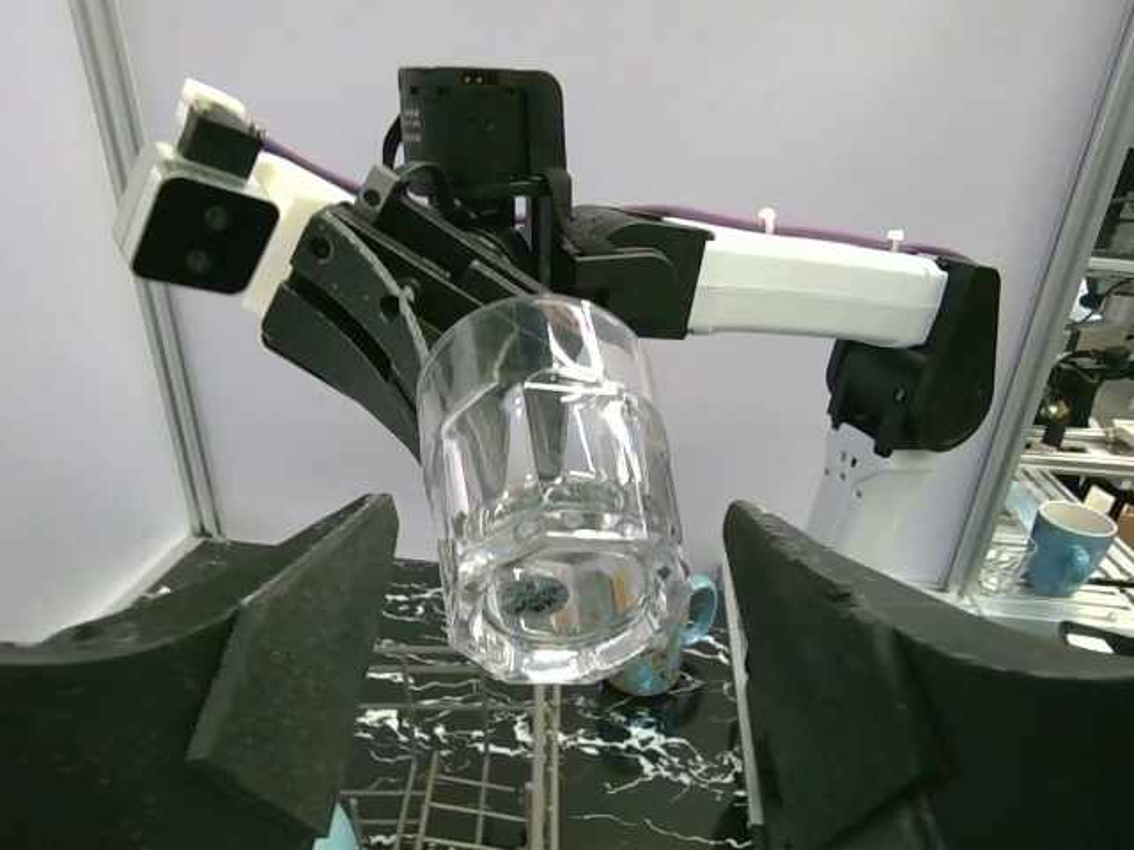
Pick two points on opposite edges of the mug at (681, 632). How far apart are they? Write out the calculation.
Actual size ≈ 14.1 cm
Endpoints: (633, 692), (717, 589)
Size in pixels = √((717 − 633)² + (692 − 589)²) = 133 px
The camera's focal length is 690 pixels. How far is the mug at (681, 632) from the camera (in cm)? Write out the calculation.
Depth = focal length × actual size ÷ size in pixels = 690 × 14.1 ÷ 133 = 73.2 cm
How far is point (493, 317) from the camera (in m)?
0.16
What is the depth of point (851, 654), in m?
0.09
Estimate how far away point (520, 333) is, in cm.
15.6
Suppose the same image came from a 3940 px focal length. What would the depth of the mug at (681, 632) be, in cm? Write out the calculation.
Depth = focal length × actual size ÷ size in pixels = 3940 × 14.1 ÷ 133 = 417.7 cm
